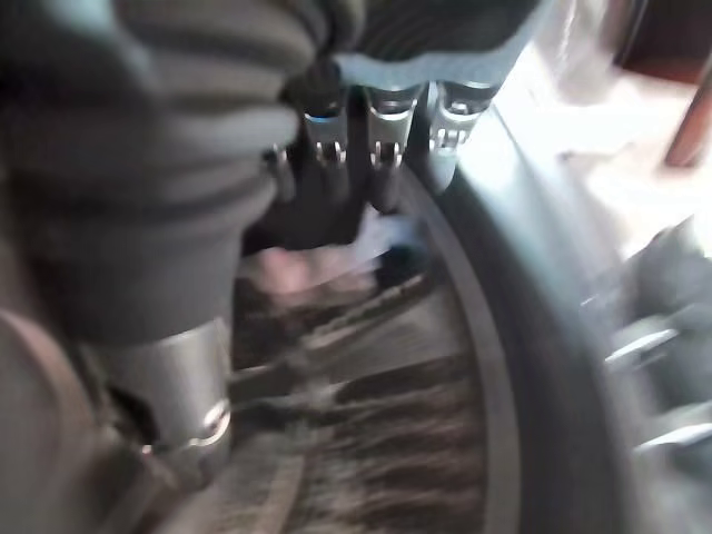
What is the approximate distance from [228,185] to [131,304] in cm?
2.8

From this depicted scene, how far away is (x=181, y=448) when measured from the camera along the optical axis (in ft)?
0.253

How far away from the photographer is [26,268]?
69mm

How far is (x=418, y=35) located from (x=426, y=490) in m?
0.154

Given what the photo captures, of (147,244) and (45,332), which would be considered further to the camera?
(45,332)

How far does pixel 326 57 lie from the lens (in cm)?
7.3

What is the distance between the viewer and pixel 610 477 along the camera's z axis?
0.376 ft

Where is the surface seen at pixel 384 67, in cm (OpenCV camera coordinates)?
(1.0, -4.6, 7.5)

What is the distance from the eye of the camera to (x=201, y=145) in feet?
0.174

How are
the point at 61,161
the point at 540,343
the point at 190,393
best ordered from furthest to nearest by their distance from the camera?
the point at 540,343 > the point at 190,393 > the point at 61,161

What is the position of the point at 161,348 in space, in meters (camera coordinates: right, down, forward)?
(-0.034, 0.012, 0.067)

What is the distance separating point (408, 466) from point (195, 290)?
0.126 meters

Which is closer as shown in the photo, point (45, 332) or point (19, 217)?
point (19, 217)

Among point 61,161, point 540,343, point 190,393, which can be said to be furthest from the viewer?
point 540,343

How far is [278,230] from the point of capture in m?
0.158

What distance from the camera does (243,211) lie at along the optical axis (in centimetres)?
6.5

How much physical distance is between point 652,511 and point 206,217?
0.155 m

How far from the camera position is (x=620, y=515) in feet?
0.361

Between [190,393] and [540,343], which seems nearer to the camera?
[190,393]

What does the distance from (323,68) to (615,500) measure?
0.502ft

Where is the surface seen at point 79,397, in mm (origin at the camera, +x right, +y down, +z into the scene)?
(-69, 30, 93)

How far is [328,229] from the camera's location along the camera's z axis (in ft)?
0.527
